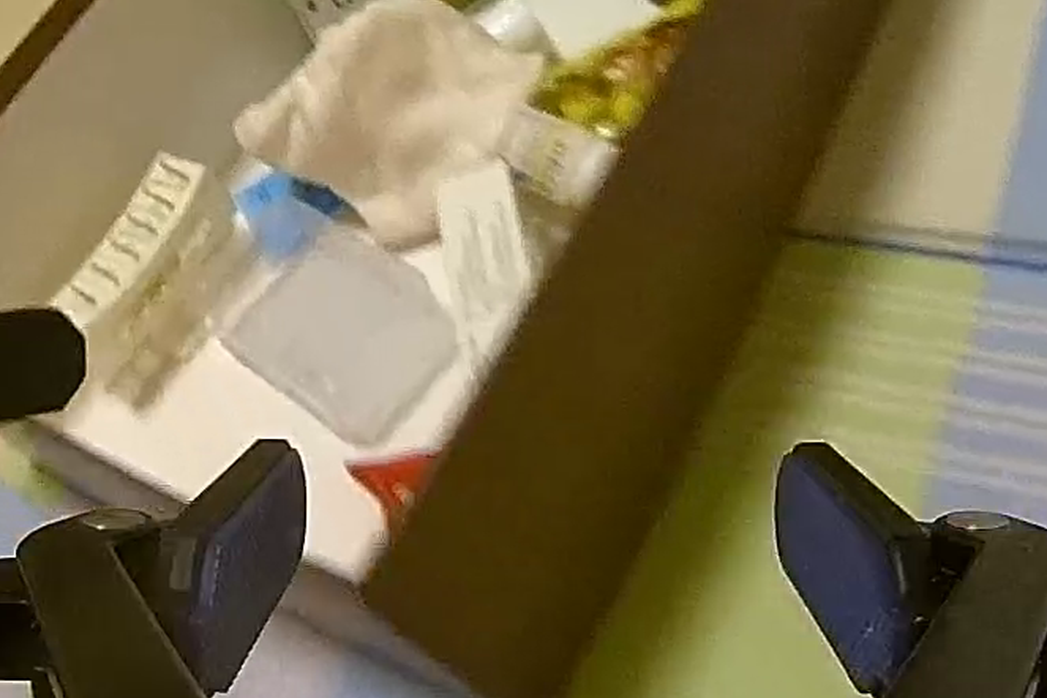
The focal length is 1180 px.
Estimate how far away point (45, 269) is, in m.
0.404
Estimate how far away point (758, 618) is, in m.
0.297
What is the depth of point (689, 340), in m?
0.319
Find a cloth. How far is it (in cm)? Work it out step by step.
Pixel: (406, 92)
Endpoints: (329, 188), (451, 8)
Apparent span = sqrt((451 - 329)^2 + (188 - 8)^2) = 217 px
Actual span ≈ 7.7 cm
Depth = focal length * actual span / apparent span = 1180 * 7.7 / 217 = 41.9 cm
